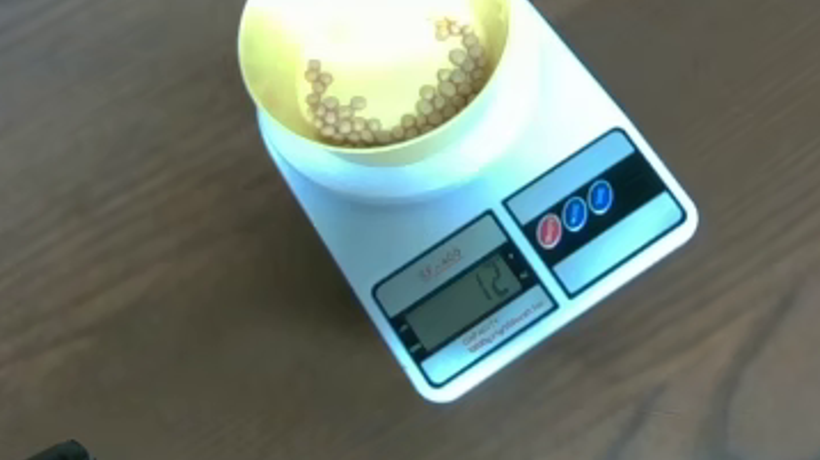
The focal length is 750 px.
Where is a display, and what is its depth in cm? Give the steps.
Pixel: (484, 289)
Edge pixels: (415, 334), (510, 270)
Size in the image = √((510 − 415)² + (334 − 270)²) = 115 px
Physical size ≈ 5.2 cm
Depth = focal length × physical size / size in the image = 750 × 5.2 / 115 = 33.9 cm
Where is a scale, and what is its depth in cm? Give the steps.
Pixel: (489, 236)
Edge pixels: (340, 267), (603, 92)
Size in the image = √((603 − 340)² + (267 − 92)²) = 316 px
Physical size ≈ 15.0 cm
Depth = focal length × physical size / size in the image = 750 × 15.0 / 316 = 35.6 cm
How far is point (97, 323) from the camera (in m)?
0.38
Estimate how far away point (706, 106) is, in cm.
37.4
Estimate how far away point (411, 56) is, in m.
0.35
